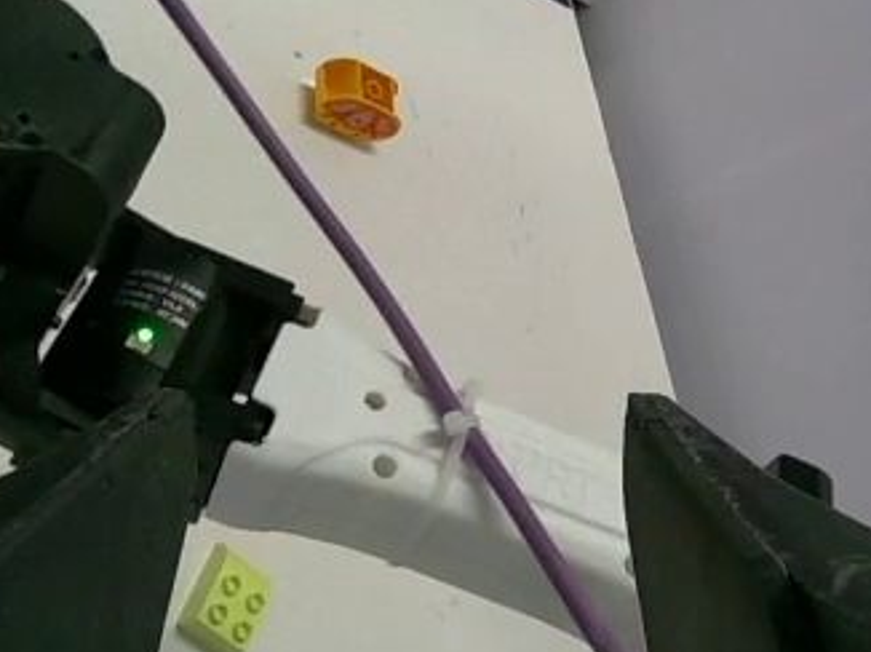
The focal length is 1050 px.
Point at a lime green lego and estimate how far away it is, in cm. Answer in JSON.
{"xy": [223, 618], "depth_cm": 50.2}
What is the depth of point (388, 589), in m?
0.613
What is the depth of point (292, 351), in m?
0.331
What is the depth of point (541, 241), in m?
0.859
